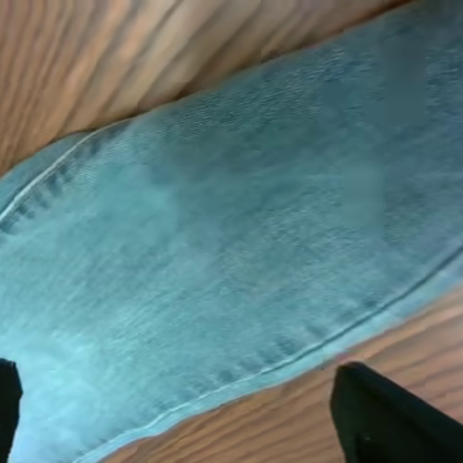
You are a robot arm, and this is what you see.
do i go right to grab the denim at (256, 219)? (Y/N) Y
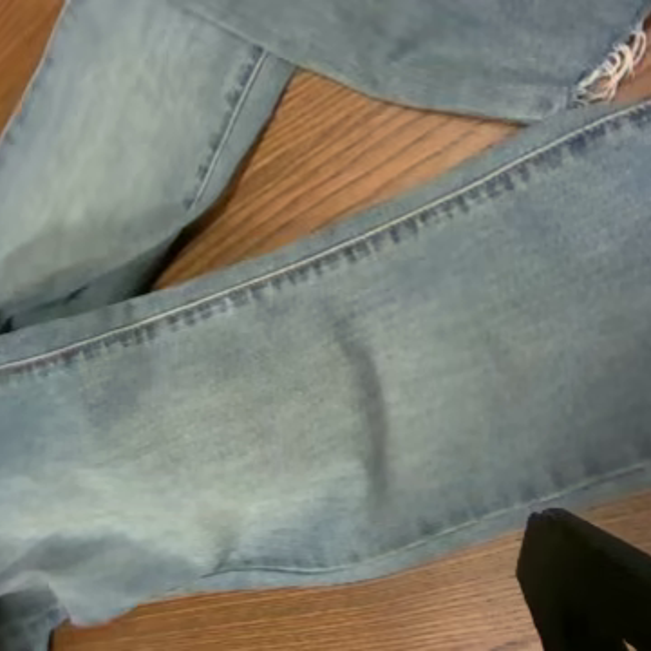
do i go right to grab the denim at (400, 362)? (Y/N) Y
